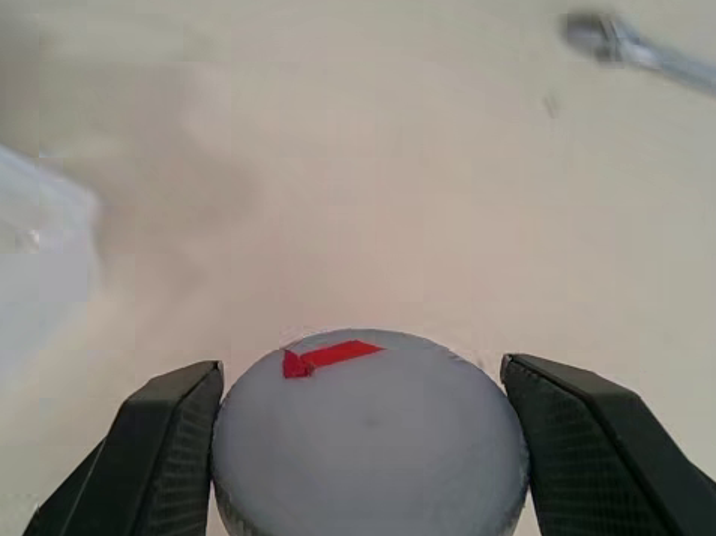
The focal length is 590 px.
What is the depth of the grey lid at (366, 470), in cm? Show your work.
Actual size ~ 4.7 cm
Edge pixels: (212, 470), (529, 470)
Size in pixels = 529 - 212 = 317 px
Depth = focal length * actual size / size in pixels = 590 * 4.7 / 317 = 8.7 cm
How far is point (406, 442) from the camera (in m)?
0.088
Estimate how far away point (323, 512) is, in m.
0.079
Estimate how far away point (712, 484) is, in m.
0.064
